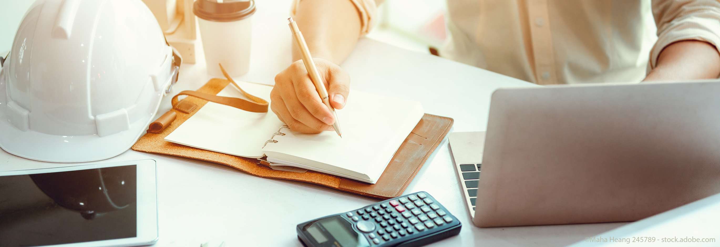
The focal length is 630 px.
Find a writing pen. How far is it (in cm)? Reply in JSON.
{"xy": [313, 72], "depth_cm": 66.1}
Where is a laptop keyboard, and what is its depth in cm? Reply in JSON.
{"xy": [471, 181], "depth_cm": 61.4}
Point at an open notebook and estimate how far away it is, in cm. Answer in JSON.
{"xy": [301, 149], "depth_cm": 62.7}
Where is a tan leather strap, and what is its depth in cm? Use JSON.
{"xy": [227, 101], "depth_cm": 70.8}
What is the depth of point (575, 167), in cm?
51.4
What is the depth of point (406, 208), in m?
0.56
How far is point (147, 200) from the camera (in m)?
0.57
